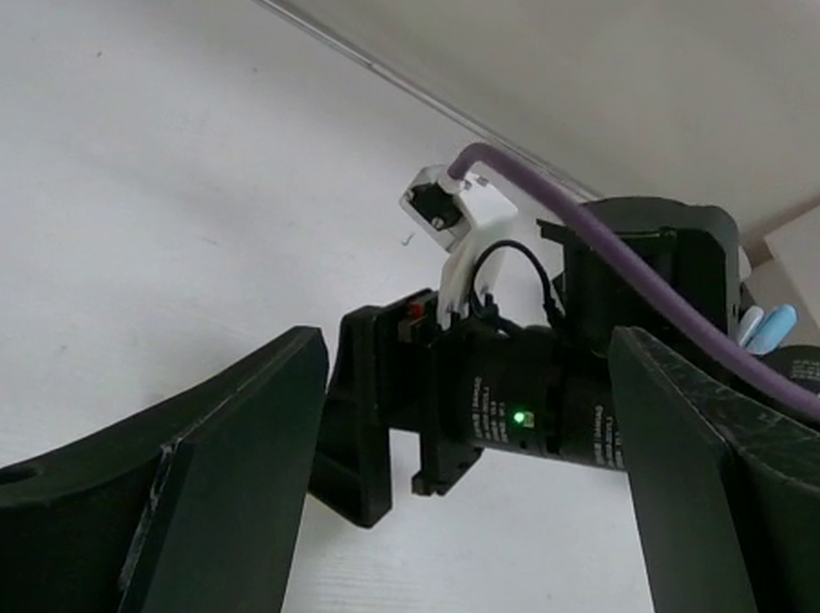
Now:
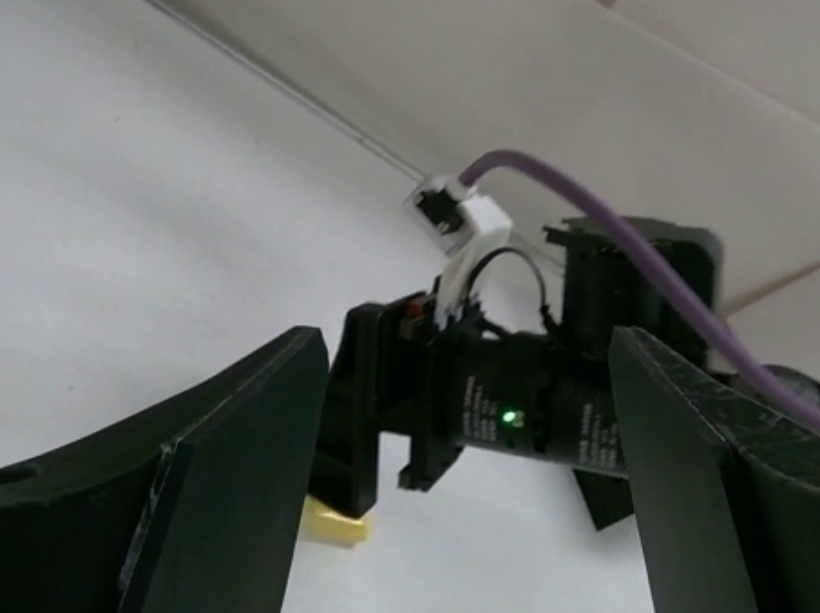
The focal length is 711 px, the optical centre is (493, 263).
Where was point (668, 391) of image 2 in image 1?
on the gripper
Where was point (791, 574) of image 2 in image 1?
on the gripper
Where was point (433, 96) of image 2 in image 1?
[443, 13]
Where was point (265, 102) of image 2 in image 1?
[261, 28]
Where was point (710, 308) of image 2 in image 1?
moved
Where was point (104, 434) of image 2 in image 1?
on the gripper
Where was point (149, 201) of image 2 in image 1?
[139, 143]
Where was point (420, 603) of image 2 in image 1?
[449, 549]
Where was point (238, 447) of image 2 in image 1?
on the gripper
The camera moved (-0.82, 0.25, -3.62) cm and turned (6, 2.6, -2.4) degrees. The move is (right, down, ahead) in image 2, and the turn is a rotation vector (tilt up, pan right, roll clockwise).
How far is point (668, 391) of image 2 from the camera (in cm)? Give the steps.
Same point in image 1: it moves with the camera, so can't triangulate
Depth ≈ 10.3 cm
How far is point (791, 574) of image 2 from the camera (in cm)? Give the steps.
Same point in image 1: it moves with the camera, so can't triangulate
Depth ≈ 6.0 cm
